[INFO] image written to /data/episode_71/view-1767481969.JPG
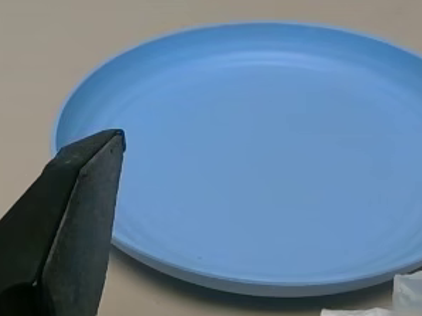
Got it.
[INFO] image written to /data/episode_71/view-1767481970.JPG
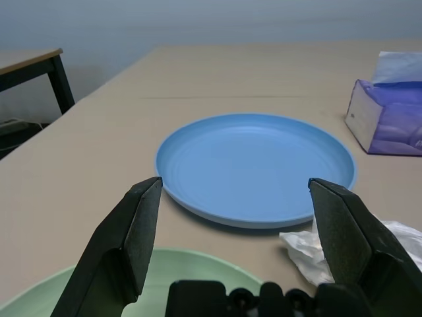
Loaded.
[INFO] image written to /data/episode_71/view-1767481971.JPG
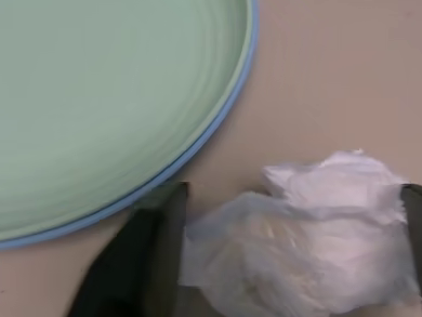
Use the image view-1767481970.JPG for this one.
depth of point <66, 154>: 0.337 metres
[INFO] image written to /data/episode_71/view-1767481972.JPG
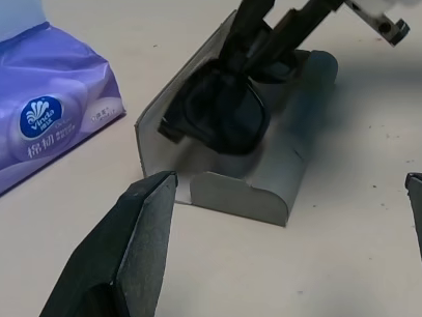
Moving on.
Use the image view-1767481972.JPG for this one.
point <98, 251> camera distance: 0.085 metres
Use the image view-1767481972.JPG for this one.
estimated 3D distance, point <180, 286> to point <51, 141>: 0.131 metres
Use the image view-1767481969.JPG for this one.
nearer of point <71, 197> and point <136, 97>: Point <71, 197>
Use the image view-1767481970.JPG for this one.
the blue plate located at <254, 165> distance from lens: 0.278 metres
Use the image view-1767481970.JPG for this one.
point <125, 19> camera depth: 1.157 metres
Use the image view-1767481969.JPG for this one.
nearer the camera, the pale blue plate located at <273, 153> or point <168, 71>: The pale blue plate located at <273, 153>
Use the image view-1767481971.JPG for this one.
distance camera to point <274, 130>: 0.180 metres
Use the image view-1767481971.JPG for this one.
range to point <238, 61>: 0.168 metres
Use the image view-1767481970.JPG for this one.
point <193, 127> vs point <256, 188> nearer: Point <256, 188>
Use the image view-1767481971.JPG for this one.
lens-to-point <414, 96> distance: 0.181 metres
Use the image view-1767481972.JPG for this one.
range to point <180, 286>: 0.199 metres
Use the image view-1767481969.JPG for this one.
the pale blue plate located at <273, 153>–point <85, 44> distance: 0.179 metres
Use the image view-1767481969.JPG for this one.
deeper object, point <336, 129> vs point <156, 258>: Point <336, 129>
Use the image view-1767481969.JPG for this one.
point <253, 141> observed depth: 0.270 metres
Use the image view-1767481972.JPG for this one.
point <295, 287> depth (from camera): 0.188 metres
